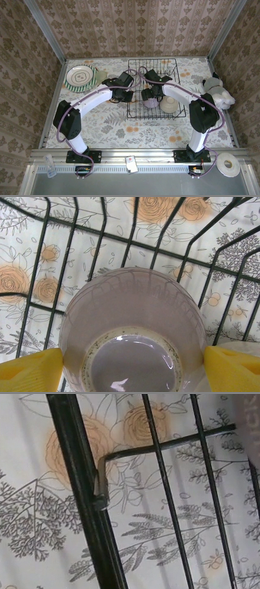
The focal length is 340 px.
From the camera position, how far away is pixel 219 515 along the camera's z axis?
21.5cm

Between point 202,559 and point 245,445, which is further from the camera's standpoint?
point 202,559

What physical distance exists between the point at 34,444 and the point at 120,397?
5.6 cm

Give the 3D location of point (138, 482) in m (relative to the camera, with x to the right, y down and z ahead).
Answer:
(0.005, -0.006, 0.203)

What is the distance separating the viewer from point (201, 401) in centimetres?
20.5

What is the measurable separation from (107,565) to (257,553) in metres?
0.164

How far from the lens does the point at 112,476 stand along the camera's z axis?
7.83 inches

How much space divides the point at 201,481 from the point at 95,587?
0.093 meters

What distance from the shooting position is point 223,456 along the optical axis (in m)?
0.212

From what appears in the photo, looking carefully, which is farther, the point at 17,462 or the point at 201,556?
the point at 201,556

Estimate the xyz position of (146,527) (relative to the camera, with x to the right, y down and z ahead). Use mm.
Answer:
(10, 22, 207)

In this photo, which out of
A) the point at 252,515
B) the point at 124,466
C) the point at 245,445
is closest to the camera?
the point at 245,445

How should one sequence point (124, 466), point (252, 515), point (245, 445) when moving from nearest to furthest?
1. point (245, 445)
2. point (124, 466)
3. point (252, 515)

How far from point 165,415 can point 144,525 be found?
6.8 centimetres

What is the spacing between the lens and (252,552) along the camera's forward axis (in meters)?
0.224

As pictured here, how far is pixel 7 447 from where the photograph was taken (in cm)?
18.5

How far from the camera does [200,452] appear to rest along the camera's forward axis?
0.209 metres

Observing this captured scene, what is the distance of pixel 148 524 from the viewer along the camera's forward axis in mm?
207

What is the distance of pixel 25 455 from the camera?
187 mm

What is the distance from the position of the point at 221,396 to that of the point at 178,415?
30mm

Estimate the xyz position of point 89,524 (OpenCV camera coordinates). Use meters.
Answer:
(-0.011, 0.009, 0.091)

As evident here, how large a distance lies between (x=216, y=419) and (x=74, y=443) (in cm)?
14.1
